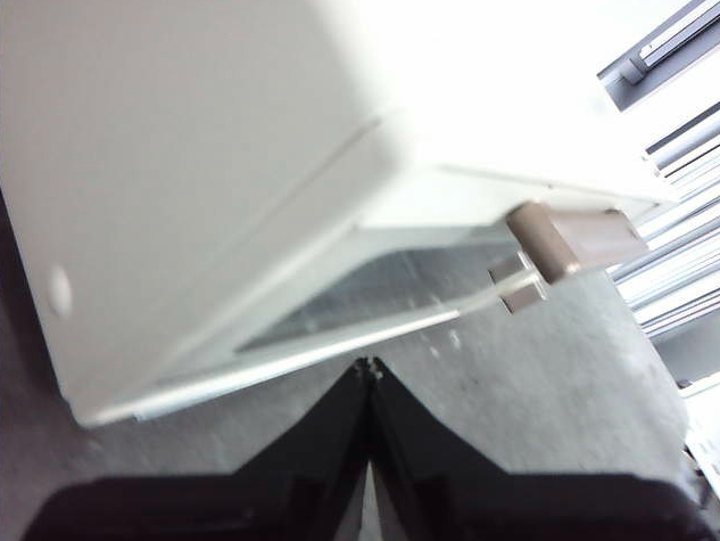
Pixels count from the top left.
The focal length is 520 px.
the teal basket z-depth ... No teal basket visible
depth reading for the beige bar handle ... 17.7 centimetres
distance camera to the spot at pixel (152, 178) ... 14.9 centimetres
